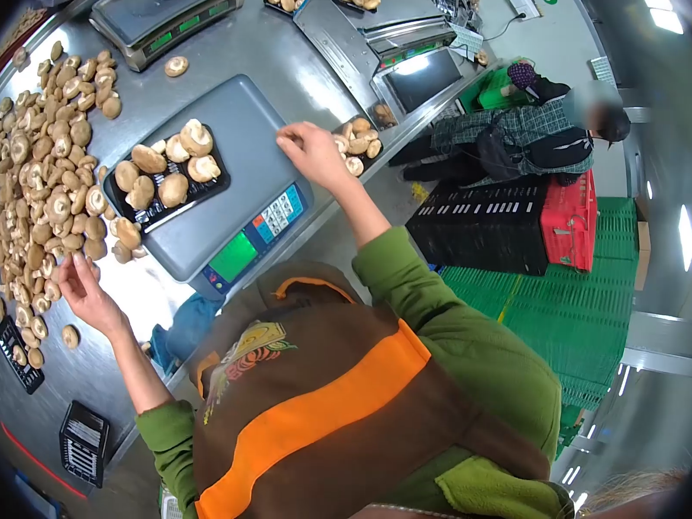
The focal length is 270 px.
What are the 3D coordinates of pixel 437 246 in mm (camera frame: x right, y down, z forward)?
(626, -84, 1744)

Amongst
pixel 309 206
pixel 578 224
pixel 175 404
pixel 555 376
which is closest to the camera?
pixel 555 376

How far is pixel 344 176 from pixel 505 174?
1019 millimetres

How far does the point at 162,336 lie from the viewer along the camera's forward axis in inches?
17.42

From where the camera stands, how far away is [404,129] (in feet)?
2.350

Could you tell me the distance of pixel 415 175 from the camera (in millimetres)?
1728

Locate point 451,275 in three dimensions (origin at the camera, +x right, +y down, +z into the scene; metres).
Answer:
(0.724, 0.112, 1.718)

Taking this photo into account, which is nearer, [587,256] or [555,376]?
[555,376]

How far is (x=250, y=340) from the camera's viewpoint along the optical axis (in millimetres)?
233

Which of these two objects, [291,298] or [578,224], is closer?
[291,298]

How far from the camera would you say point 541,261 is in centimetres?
119.2

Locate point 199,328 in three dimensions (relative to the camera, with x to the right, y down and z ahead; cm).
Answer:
(-30.1, 14.3, 47.5)

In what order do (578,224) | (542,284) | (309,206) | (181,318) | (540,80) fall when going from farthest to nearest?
1. (542,284)
2. (578,224)
3. (540,80)
4. (309,206)
5. (181,318)

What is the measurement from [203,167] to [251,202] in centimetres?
10.4

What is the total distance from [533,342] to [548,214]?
2.169ft

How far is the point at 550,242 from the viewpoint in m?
1.082

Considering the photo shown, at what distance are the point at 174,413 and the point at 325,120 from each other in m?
0.716

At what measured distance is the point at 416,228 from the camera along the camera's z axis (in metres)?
1.770

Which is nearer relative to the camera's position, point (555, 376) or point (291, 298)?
point (555, 376)

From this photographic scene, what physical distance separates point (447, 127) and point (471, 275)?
0.958m

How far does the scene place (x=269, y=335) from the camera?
0.232 meters

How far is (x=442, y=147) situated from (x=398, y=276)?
1026 mm

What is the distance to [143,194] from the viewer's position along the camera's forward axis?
0.982 feet
